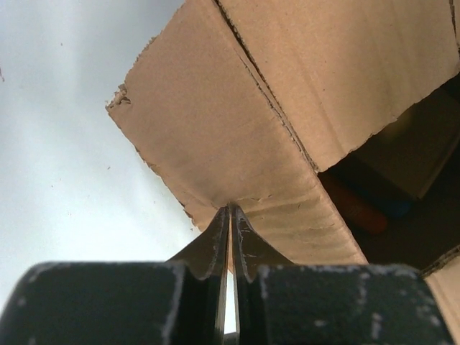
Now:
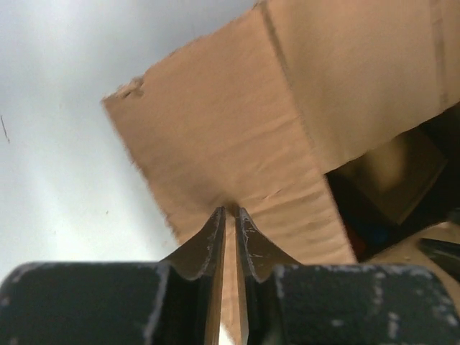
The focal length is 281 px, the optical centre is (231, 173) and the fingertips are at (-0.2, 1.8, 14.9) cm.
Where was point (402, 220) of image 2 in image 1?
[423, 193]
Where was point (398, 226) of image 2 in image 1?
[419, 200]
